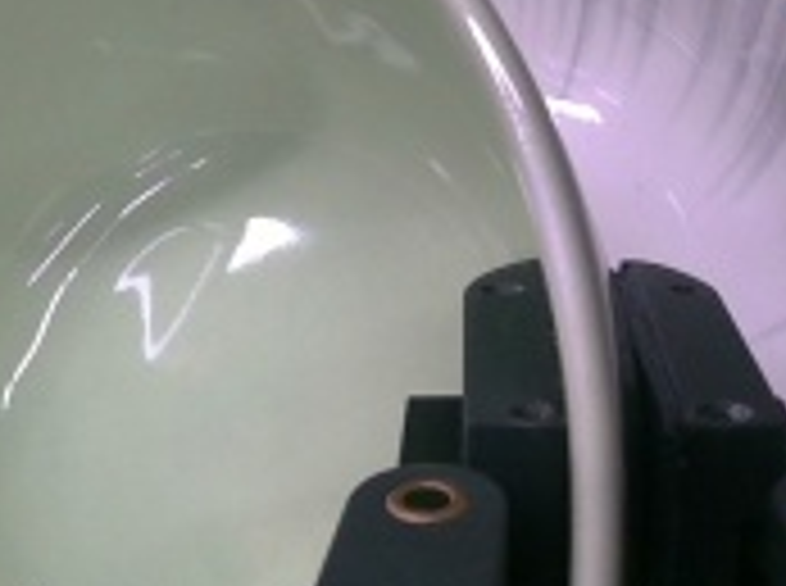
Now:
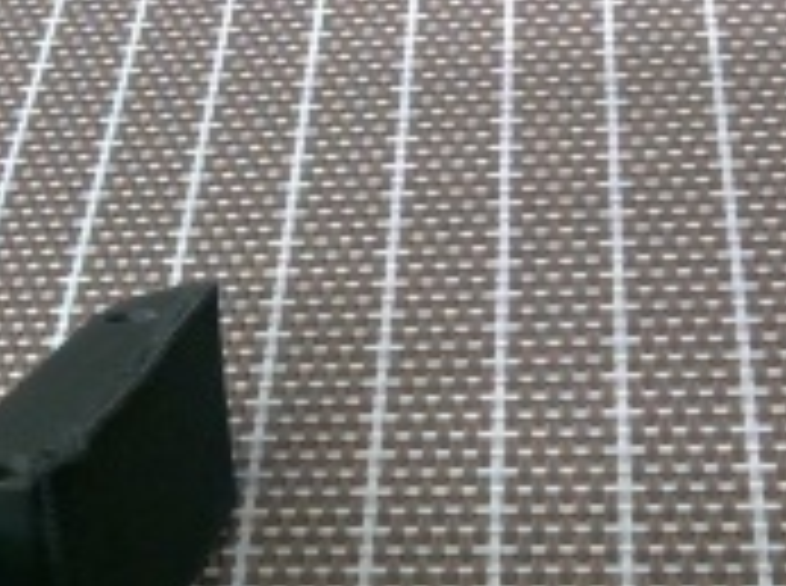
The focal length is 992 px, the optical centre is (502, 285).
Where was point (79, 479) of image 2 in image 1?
on the gripper
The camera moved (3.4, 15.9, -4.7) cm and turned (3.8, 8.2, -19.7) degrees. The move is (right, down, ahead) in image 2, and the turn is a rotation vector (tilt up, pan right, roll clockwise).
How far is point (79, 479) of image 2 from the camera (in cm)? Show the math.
Same point in image 1: it moves with the camera, so can't triangulate
Depth ≈ 6.5 cm
